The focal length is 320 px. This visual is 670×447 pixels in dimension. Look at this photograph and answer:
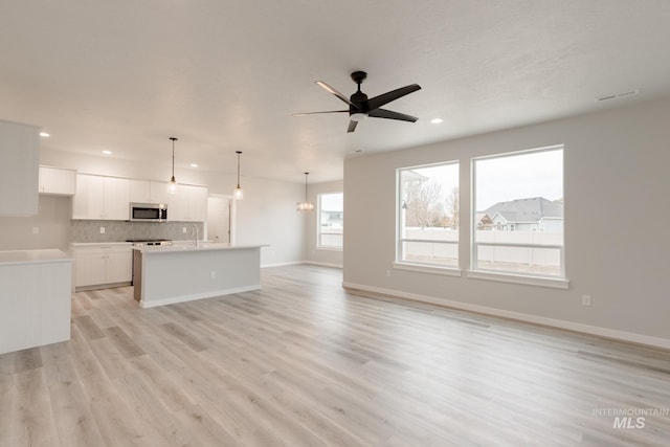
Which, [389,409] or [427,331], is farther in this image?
[427,331]

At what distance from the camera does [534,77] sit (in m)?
3.01

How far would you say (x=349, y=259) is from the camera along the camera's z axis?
21.9ft

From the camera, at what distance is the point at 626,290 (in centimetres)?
368

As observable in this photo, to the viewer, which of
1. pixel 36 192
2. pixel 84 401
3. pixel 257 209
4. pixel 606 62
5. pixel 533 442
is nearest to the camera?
pixel 533 442

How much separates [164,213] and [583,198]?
25.1 ft

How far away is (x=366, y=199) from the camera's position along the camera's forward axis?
20.9ft

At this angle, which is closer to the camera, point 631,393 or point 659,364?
point 631,393

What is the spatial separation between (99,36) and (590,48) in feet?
12.5

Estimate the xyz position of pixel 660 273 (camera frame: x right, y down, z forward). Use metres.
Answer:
(3.61, 0.56, 3.50)

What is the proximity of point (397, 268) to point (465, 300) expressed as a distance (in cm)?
131

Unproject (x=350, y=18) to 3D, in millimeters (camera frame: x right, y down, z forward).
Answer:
(105, -1414, 2176)

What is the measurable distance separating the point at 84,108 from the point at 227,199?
16.6 feet

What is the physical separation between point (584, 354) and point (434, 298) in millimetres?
2271

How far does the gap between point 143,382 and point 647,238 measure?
5308 millimetres

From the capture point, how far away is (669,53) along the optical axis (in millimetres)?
2578

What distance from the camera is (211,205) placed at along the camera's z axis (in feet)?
32.2

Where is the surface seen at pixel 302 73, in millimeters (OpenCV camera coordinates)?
(-312, -1414, 2982)

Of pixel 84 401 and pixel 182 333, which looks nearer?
pixel 84 401

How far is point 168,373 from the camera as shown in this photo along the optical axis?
9.00ft

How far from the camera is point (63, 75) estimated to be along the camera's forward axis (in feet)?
9.93

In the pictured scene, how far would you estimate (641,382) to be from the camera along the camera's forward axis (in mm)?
2654

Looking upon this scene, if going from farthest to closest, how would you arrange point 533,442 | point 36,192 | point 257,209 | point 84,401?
1. point 257,209
2. point 36,192
3. point 84,401
4. point 533,442
